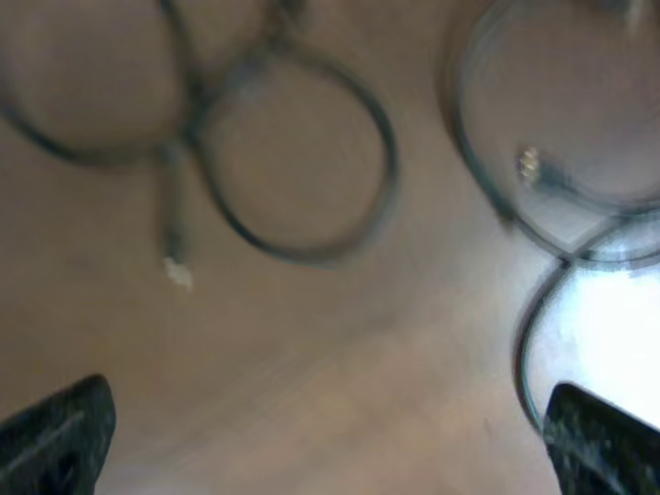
The estimated depth of point (x=70, y=263) from the camera is 12 inches.
From the viewpoint of this photo, point (x=380, y=325) is 12 inches away.
The picture puts point (x=370, y=396) at a depth of 12 inches.
From the viewpoint of this photo, point (x=173, y=267) is 12 inches away.
The depth at point (x=371, y=281) is 12 inches.
In this image, the depth of point (x=293, y=83) is roughly 11 inches.
